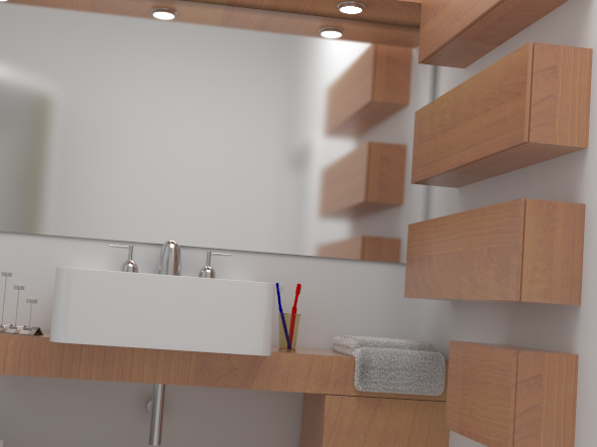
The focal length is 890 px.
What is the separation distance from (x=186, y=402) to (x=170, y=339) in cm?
61

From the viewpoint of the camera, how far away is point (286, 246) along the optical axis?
3.23 meters

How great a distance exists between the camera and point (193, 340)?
103 inches

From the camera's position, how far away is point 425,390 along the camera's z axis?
2.88 m

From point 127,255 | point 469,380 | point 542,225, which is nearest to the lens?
point 542,225

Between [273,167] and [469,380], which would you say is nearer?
[469,380]

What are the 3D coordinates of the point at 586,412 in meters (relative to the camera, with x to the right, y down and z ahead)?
(0.66, 0.44, 2.10)

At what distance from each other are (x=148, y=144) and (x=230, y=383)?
92 cm

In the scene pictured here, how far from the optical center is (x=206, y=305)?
8.60ft

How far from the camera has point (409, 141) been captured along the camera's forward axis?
3344 mm

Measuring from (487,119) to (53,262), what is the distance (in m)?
1.56

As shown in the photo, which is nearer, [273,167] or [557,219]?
[557,219]

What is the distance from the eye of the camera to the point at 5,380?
3014 millimetres

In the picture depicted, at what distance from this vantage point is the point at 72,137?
3.11 metres

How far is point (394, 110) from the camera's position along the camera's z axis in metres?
3.34

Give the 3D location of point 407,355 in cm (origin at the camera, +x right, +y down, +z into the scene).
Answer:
(35, 43, 289)

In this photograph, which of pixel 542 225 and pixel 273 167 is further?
pixel 273 167

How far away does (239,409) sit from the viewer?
316cm

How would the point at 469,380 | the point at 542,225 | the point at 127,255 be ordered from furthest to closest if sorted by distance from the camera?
the point at 127,255, the point at 469,380, the point at 542,225

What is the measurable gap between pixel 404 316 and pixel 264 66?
105 centimetres

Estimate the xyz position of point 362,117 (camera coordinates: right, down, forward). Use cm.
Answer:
(23, -39, 332)

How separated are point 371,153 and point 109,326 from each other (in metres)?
1.24

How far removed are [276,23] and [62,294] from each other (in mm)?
1333
